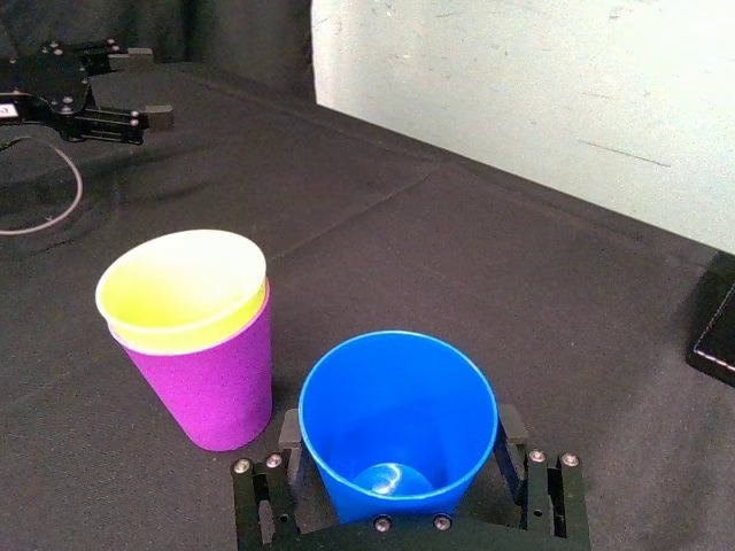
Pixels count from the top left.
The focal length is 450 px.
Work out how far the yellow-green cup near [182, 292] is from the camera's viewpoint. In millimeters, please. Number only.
205
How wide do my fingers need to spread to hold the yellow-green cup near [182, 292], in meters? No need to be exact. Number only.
0.06
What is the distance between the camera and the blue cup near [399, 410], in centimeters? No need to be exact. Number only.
19
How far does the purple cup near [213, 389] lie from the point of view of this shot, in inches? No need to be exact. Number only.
7
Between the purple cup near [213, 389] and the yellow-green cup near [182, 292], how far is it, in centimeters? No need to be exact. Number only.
5
